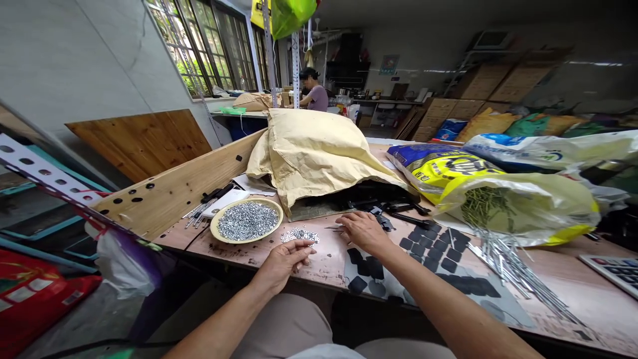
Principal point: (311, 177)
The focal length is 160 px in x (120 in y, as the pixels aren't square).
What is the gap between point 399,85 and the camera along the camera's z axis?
115.26 inches

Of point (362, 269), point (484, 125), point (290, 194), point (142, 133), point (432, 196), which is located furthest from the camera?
point (484, 125)

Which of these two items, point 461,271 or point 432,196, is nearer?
point 461,271

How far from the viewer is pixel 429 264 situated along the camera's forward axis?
1.197 ft

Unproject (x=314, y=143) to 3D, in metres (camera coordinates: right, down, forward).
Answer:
(0.012, -0.169, 0.586)

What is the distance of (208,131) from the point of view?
1.75 m

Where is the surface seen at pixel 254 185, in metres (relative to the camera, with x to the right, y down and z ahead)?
(-0.214, 0.038, 0.589)

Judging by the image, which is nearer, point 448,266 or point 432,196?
point 448,266

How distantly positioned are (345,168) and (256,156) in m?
0.36

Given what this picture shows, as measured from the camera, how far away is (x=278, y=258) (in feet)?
0.94

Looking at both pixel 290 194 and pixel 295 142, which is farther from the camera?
pixel 295 142

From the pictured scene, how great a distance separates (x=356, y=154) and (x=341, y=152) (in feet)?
0.18

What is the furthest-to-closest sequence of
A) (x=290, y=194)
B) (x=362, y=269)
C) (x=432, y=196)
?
(x=432, y=196) → (x=290, y=194) → (x=362, y=269)

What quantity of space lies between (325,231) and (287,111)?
2.158 feet

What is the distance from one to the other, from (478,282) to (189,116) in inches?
68.99

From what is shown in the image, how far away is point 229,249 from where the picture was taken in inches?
14.94

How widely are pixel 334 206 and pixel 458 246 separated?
0.35 metres

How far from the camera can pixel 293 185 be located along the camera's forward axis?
1.753 ft

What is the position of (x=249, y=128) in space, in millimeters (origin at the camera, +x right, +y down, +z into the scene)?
(-702, -737, 1778)

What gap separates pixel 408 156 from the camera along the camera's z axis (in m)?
0.70

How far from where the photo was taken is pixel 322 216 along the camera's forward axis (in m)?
0.48

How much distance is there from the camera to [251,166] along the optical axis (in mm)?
587

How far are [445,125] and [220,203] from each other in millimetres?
2733
